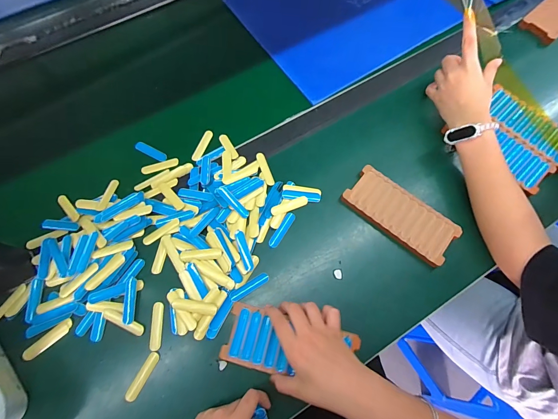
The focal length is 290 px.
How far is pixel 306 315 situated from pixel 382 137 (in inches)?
13.27

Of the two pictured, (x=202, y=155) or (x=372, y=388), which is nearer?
(x=372, y=388)

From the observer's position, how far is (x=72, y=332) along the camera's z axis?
0.408m

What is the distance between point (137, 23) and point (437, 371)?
4.683ft

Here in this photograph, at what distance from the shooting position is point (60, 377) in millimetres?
393

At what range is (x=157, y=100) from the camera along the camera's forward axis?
1.013 metres

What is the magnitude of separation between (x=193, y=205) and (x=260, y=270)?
0.482ft

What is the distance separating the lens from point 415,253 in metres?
0.442

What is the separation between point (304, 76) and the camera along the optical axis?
1.855 ft

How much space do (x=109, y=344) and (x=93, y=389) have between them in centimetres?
5.6

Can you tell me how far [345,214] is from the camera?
46.7 centimetres

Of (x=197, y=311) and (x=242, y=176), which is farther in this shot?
(x=242, y=176)

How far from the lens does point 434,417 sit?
30.6cm

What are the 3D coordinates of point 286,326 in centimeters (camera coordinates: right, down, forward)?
(0.9, 14.4, 36.4)

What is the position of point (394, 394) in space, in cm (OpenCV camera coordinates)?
(12.1, 19.4, 30.9)

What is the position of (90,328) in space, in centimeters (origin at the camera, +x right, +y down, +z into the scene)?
(-26.0, 16.4, 40.7)

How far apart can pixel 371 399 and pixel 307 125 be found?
0.415m

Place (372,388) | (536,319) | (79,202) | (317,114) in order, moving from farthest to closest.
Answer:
(317,114) > (79,202) > (536,319) > (372,388)

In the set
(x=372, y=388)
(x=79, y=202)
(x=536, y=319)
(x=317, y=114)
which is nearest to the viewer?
(x=372, y=388)

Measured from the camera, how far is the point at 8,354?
393 millimetres

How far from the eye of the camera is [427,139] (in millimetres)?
525

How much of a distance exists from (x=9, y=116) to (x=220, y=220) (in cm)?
74.8
